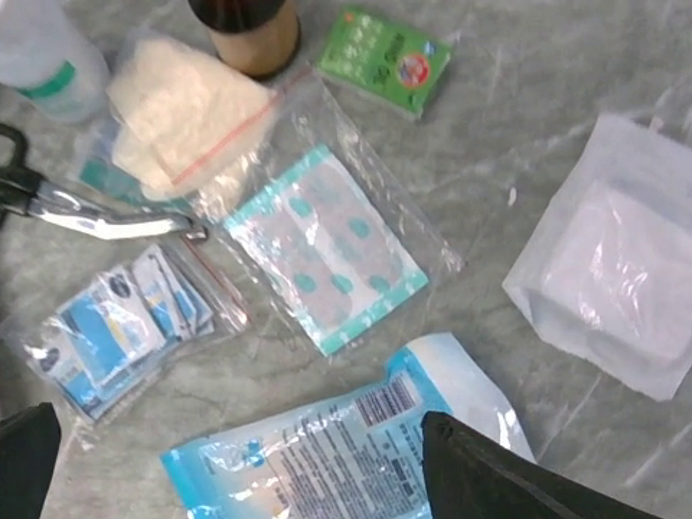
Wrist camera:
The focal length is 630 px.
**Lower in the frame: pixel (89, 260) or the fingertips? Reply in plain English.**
The fingertips are lower in the frame.

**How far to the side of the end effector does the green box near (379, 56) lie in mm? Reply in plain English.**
To be in line with the green box near (379, 56), the fingertips should slide 63 mm right.

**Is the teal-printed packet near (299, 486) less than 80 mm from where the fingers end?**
no

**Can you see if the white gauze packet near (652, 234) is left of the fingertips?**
no

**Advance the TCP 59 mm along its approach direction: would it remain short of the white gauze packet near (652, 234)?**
yes

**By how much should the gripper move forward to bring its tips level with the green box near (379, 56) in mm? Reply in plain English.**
For the fingertips to be even with the green box near (379, 56), the arm must advance 215 mm.

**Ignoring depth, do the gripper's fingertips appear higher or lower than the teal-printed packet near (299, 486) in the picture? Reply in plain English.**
The gripper's fingertips are higher in the picture.

